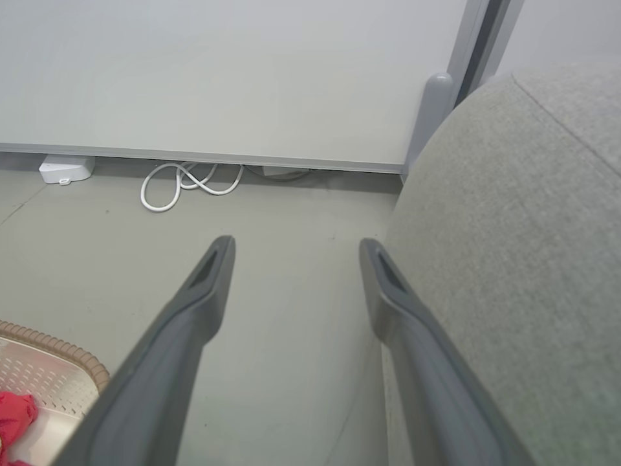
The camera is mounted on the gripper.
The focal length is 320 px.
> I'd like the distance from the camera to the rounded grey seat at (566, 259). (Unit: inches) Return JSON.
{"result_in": 4.3}
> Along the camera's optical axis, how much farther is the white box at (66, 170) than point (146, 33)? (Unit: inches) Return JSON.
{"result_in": 7.0}
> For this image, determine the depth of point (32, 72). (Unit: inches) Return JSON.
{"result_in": 19.7}
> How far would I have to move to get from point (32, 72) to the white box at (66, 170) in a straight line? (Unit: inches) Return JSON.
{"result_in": 7.9}
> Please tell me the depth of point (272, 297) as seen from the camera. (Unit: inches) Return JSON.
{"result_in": 18.5}
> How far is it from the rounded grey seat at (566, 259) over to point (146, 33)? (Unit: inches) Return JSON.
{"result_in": 22.7}
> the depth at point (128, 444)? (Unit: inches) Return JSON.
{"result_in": 2.0}
